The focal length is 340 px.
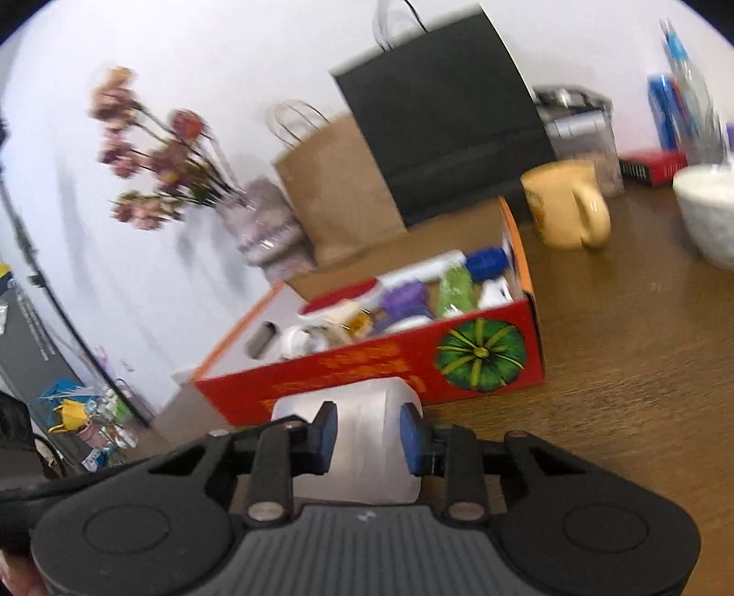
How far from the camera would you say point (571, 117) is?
0.335 metres

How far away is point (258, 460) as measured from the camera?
7.4 cm

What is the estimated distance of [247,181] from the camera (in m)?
0.657

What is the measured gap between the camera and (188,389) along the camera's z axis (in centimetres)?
52.7

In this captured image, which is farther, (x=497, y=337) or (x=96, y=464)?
(x=96, y=464)

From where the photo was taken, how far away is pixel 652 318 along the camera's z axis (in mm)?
189

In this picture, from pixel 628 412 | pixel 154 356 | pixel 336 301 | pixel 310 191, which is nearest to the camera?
pixel 628 412

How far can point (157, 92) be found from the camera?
0.555 m

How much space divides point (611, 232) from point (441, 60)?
1.023 ft

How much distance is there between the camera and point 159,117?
597mm

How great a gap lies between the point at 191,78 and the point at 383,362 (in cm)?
76.8

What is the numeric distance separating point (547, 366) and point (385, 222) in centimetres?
39.5

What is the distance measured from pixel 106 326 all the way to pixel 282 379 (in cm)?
152.6

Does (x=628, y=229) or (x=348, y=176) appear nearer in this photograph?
(x=628, y=229)

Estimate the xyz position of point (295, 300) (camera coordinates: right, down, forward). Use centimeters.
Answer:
(-10.6, -4.3, 48.5)

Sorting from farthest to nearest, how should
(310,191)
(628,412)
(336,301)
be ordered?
(310,191) → (336,301) → (628,412)

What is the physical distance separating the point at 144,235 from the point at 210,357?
77.6 centimetres

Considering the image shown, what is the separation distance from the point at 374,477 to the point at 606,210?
309 millimetres

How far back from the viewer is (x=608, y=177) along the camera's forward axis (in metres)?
0.367

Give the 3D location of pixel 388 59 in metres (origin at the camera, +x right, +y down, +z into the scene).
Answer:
(0.028, -0.379, 0.366)

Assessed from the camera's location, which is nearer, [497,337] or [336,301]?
[497,337]

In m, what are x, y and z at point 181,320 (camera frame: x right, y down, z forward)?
(-0.626, -0.034, 1.022)

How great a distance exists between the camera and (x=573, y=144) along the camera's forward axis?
1.177 ft
